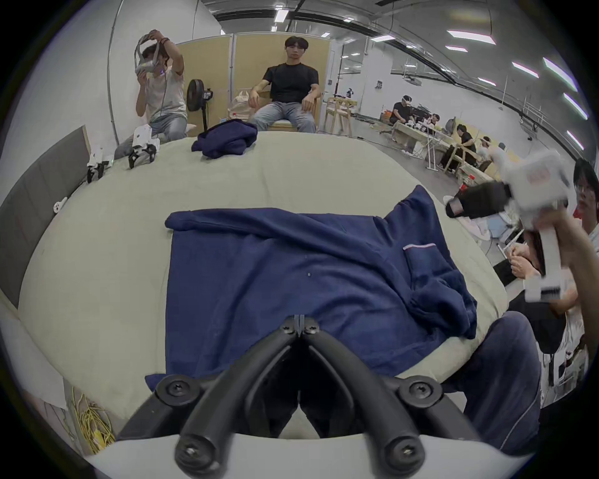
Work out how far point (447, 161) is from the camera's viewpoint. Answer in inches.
101.5
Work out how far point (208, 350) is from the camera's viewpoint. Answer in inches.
6.8
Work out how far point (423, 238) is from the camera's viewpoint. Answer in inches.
12.7
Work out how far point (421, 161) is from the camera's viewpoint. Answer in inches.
107.7
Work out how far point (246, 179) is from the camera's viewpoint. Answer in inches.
18.5
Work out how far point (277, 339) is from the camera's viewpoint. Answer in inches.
3.2
